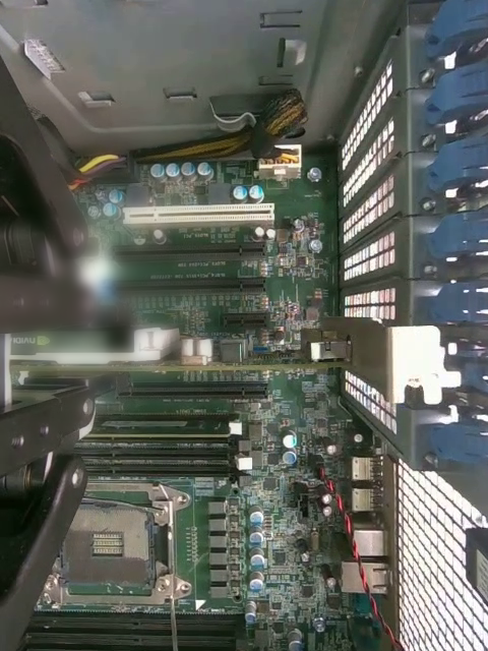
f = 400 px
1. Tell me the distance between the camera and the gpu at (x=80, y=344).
13.1 centimetres
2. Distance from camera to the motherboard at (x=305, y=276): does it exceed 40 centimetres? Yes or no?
no
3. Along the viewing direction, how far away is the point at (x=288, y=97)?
16.4 centimetres
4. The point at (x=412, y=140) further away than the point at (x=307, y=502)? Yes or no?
no
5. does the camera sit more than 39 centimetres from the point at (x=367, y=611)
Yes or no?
no
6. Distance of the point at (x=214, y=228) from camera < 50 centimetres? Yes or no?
yes
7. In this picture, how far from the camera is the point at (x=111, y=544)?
24.3 centimetres
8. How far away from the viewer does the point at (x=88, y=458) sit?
24.2 centimetres
